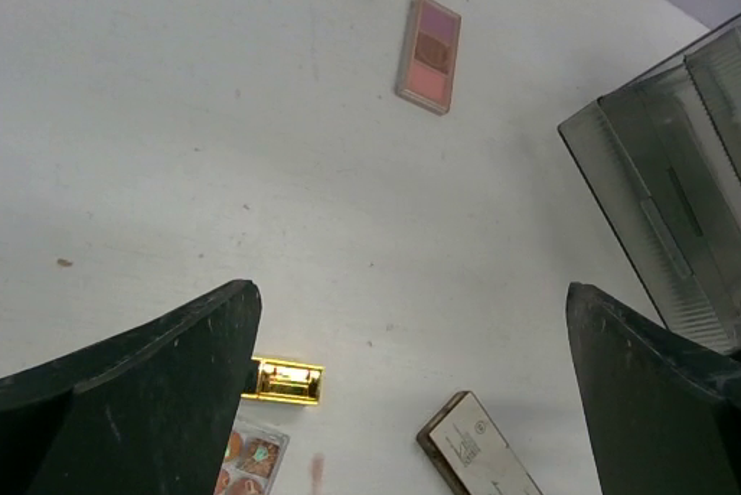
Prompt: Estimate how far the square glitter palette near (254,455) sits to the left or right of the gripper tips. Use meters. Roughly is fine. Number only. Count right as positive.
Response: -0.10

Prompt: How far is the long nude palette near (433,36) in front of your fingers, counting only the direction they point, in meters? Roughly is fine. Number only.
Response: 0.36

Prompt: would 0.05 m of forward travel leave the gripper short of the square glitter palette near (254,455)
Yes or no?
Response: No

